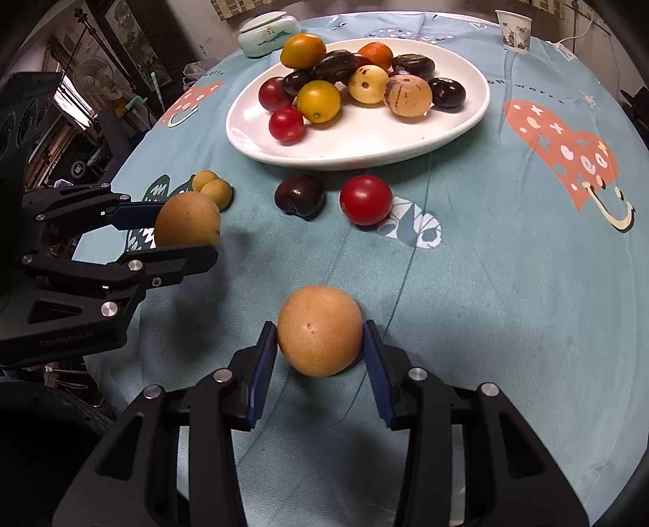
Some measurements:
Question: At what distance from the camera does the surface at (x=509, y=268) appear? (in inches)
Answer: 4.5 in

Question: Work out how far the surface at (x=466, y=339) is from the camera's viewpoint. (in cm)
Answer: 11.0 cm

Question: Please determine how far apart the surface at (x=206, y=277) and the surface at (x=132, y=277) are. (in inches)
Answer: 3.5 in

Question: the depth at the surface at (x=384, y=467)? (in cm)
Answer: 9.2 cm

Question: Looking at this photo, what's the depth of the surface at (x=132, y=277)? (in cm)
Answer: 8.1 cm

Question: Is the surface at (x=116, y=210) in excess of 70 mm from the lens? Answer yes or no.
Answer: yes

